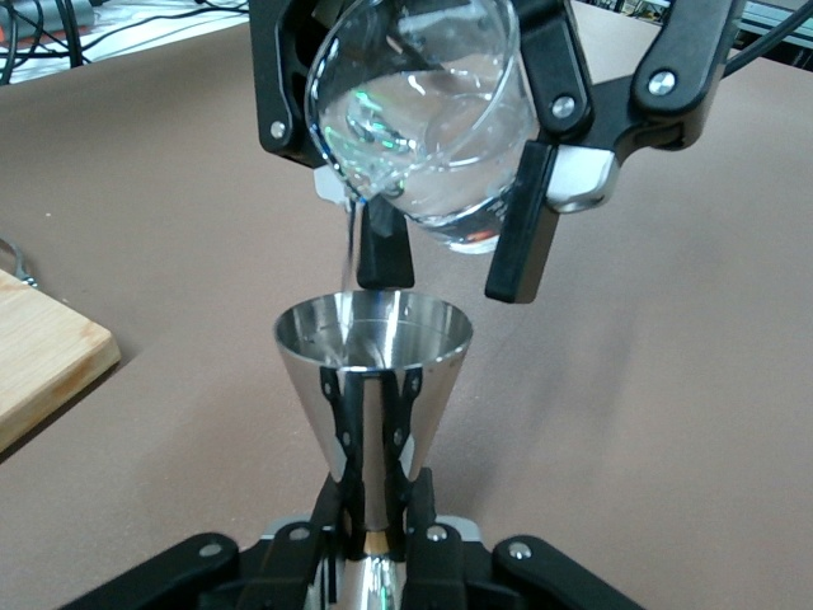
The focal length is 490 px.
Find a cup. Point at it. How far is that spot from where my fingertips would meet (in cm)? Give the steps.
Where the fingertips would meet: at (380, 496), depth: about 16.4 cm
Cup: at (422, 120), depth: about 12.8 cm
Forward = object depth - fingertip depth = 12.8 - 16.4 = -3.6 cm
Right of the fingertips: about 1.3 cm
Down from the fingertips: about -11.2 cm
Straight-line distance = sqrt(forward^2 + right^2 + down^2) = sqrt((-3.6)^2 + 1.3^2 + (-11.2)^2) = 11.8 cm
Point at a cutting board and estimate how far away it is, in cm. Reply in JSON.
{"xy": [55, 350], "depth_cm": 21.3}
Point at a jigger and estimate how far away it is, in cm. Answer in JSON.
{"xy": [374, 359], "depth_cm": 13.3}
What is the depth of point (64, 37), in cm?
47.2
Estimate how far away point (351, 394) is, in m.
0.10
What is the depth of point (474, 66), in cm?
12.2
